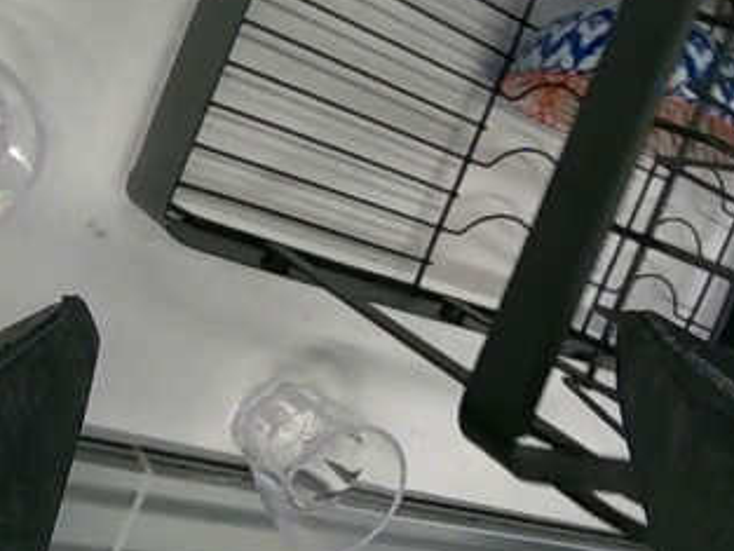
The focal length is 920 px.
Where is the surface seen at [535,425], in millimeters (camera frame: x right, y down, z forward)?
(34, 30, 187)

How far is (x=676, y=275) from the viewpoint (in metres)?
0.563

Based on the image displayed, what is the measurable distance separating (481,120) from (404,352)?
0.129 m

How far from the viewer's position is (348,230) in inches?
17.40

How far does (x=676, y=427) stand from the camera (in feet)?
0.389

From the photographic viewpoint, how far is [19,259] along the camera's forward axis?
1.217 ft

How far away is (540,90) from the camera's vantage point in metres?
0.446

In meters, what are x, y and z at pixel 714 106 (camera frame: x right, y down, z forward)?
(0.143, -0.070, 0.371)

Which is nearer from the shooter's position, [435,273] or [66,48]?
[66,48]

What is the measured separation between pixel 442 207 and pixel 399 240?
0.091 feet

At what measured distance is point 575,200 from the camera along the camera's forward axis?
7.18 inches

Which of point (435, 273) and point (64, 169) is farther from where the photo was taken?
point (435, 273)

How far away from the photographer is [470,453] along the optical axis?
0.543m

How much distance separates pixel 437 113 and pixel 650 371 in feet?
1.070

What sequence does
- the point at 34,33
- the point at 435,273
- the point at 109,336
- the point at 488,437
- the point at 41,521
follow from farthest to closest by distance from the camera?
1. the point at 435,273
2. the point at 109,336
3. the point at 34,33
4. the point at 488,437
5. the point at 41,521

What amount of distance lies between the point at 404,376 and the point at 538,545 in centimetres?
17.9

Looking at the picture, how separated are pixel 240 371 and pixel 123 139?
12.8cm

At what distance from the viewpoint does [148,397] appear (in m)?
0.422

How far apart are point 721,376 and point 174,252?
1.060ft

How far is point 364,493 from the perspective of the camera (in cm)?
50.6

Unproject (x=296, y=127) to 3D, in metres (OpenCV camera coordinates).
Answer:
(-0.031, -0.067, 0.410)

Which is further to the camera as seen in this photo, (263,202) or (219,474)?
(219,474)

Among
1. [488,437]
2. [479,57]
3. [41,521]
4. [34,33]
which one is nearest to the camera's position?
[41,521]
